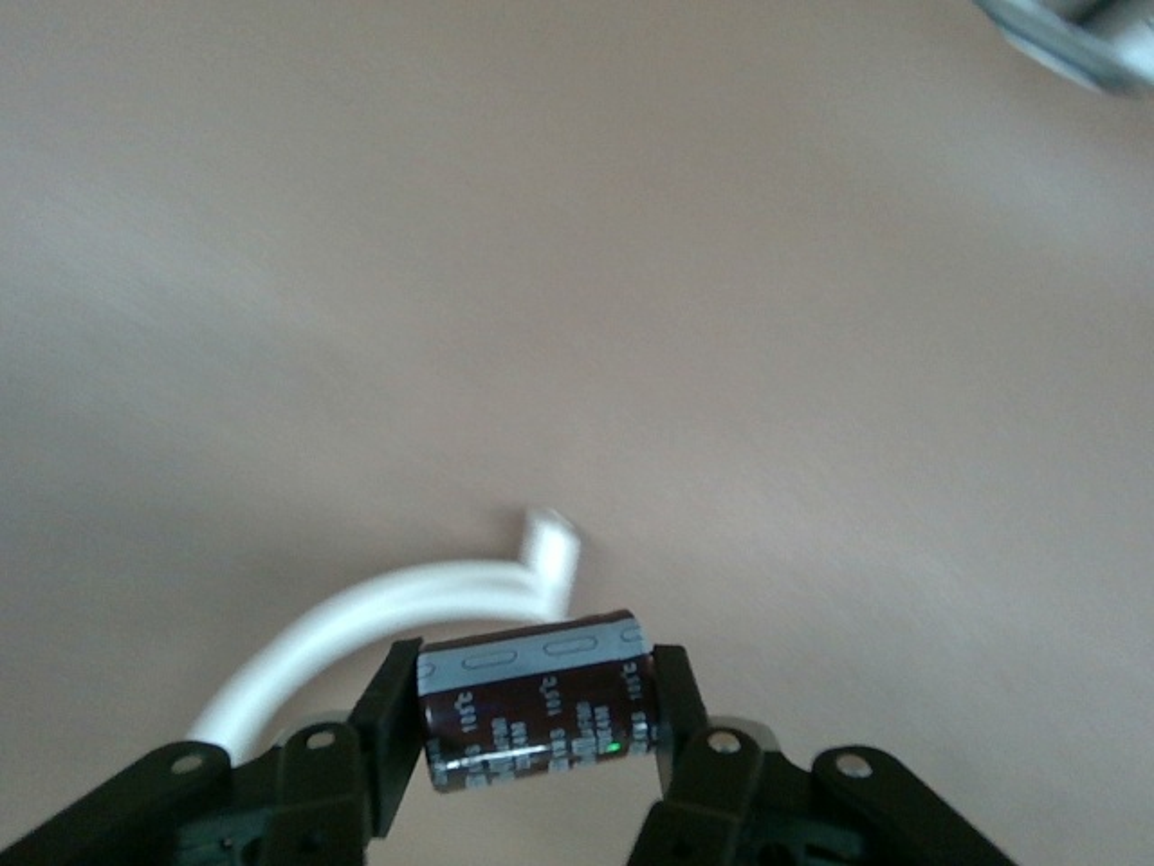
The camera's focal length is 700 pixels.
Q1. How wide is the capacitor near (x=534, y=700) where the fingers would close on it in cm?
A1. ~2.8 centimeters

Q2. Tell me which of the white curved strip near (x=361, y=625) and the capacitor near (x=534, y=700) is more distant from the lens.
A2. the white curved strip

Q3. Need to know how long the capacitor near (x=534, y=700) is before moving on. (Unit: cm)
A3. ~4.7 centimeters

